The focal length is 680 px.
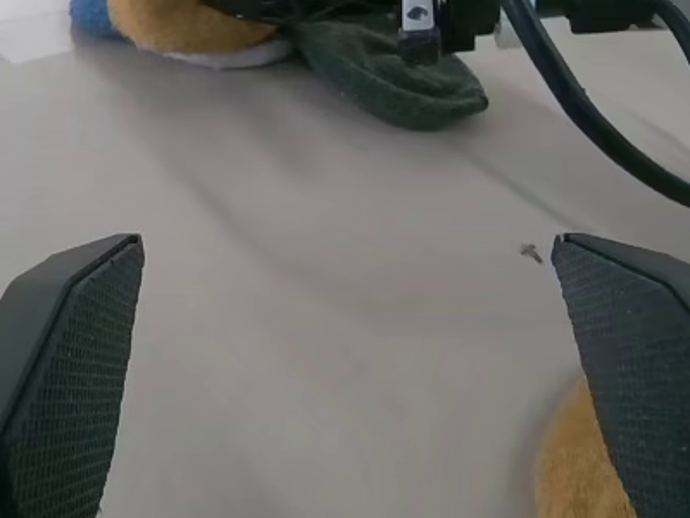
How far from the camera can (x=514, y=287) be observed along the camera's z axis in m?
0.21

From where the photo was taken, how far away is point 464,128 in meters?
0.27

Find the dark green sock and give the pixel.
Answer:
(401, 76)

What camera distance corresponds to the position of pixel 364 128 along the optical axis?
0.843ft

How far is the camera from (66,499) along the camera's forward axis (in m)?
0.07

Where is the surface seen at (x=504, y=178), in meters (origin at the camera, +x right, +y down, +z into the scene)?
(0.058, -0.029, 0.251)

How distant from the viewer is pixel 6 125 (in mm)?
217

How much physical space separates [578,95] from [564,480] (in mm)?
90

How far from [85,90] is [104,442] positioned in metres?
0.19

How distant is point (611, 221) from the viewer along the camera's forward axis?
0.800 ft

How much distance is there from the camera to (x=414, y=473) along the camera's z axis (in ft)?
0.52

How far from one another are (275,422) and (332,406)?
15mm

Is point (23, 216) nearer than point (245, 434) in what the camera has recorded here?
No

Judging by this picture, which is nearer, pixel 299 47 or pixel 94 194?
pixel 94 194

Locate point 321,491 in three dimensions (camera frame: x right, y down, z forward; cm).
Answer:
(-0.5, 5.0, 15.0)

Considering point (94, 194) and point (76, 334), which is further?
point (94, 194)

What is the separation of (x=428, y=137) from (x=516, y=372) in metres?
0.11

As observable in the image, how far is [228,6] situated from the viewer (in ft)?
0.81
